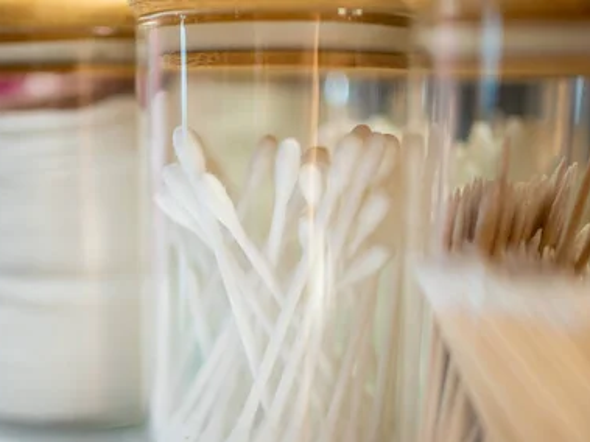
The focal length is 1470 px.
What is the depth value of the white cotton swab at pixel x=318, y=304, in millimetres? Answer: Its depth is about 314 mm.
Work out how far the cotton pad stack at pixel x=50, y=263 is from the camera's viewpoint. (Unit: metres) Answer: Close to 0.362 m.
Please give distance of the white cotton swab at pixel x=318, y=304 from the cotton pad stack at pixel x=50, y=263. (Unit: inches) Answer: The distance is about 3.1 in.
